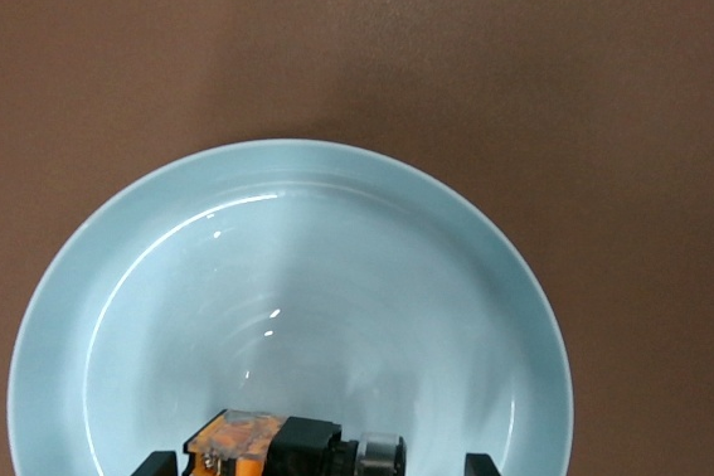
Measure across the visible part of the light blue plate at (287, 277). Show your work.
Real span ~ 17.9 cm
Edges: (11, 366), (567, 366)
Apparent span = 567 - 11 = 556 px
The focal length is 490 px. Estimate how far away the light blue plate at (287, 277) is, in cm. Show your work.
Depth = focal length * real span / apparent span = 490 * 17.9 / 556 = 15.8 cm
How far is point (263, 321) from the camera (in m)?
0.174
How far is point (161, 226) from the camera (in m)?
0.163
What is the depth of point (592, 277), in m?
0.176
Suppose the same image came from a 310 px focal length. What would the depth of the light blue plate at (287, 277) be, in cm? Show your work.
Depth = focal length * real span / apparent span = 310 * 17.9 / 556 = 10.0 cm
